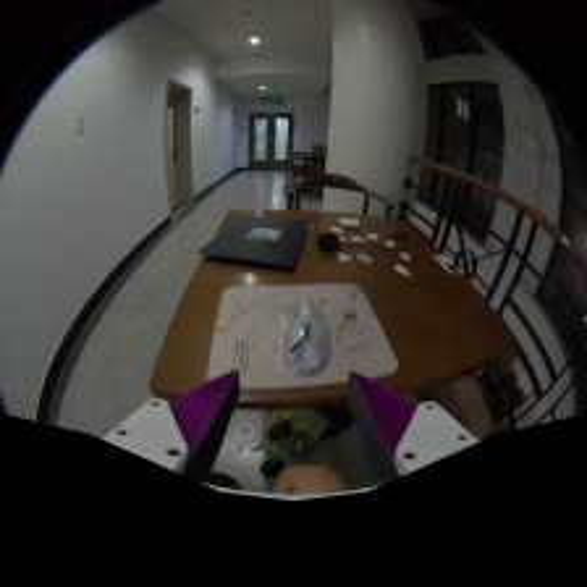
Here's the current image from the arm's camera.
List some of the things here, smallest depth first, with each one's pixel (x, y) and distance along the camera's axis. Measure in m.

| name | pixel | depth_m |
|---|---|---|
| white desk mat | [247, 334] | 0.331 |
| clear plastic bag | [307, 331] | 0.333 |
| black laptop | [265, 242] | 0.559 |
| wooden chair | [294, 189] | 1.177 |
| wooden chair | [302, 169] | 4.269 |

